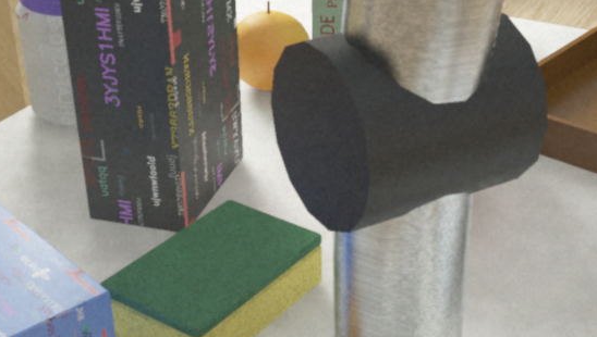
Relative to the camera, the sponge near x=214, y=286 sits at a depth of 0.491 m.
The estimated depth of point x=366, y=58 from the camera is 0.312 m.
Measured in 3D, the distance from point x=366, y=58 to the sponge near x=214, y=286 is 0.212 m.
